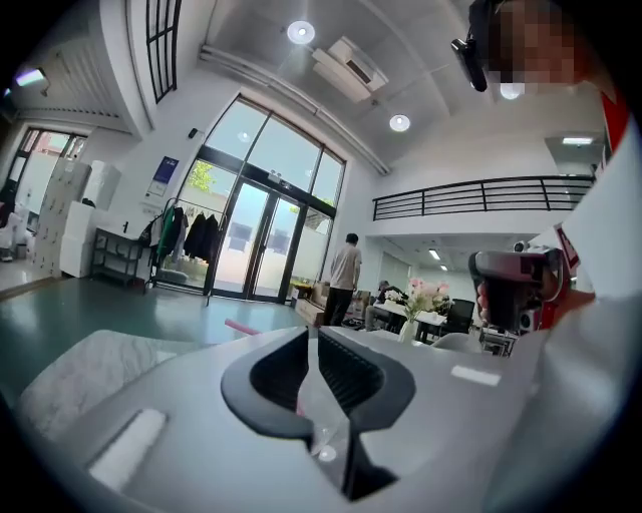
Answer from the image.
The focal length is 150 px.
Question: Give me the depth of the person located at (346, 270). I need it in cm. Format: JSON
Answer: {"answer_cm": 252}

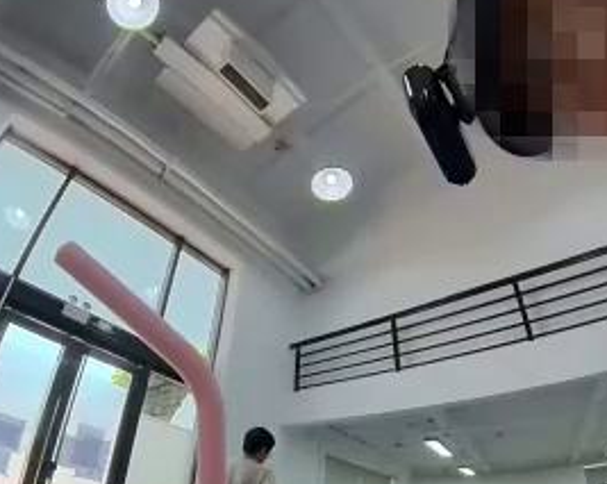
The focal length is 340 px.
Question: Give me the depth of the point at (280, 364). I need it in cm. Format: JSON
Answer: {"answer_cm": 488}

